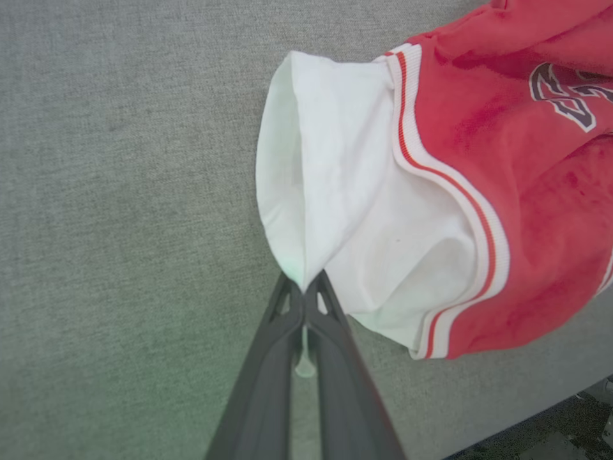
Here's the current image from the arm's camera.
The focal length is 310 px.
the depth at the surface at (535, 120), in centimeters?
14.8 cm
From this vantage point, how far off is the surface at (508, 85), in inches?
6.2 in
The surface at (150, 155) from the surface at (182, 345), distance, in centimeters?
7.8 cm
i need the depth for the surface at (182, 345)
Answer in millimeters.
119 mm
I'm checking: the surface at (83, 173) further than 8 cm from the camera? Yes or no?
yes
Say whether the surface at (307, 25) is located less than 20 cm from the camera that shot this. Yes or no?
yes
